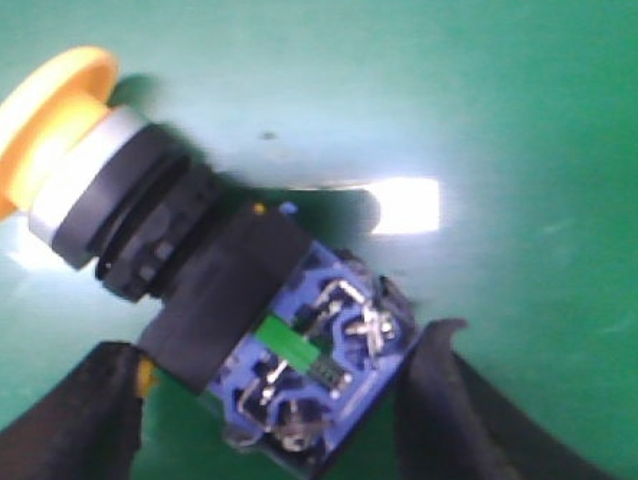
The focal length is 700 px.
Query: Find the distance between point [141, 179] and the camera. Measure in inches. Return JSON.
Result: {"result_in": 4.6}
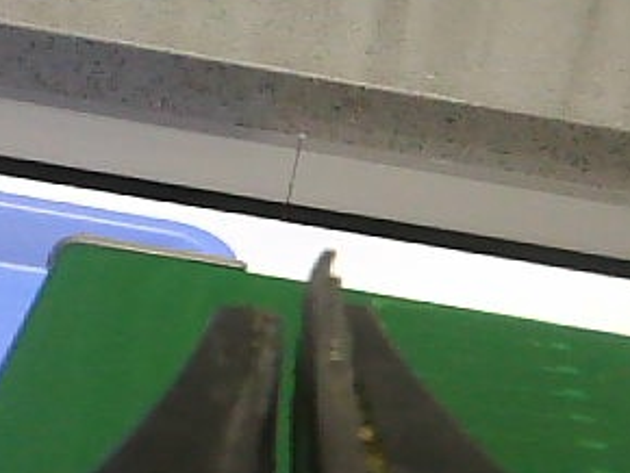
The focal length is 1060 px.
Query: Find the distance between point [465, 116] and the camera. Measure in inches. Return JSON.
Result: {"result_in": 23.7}
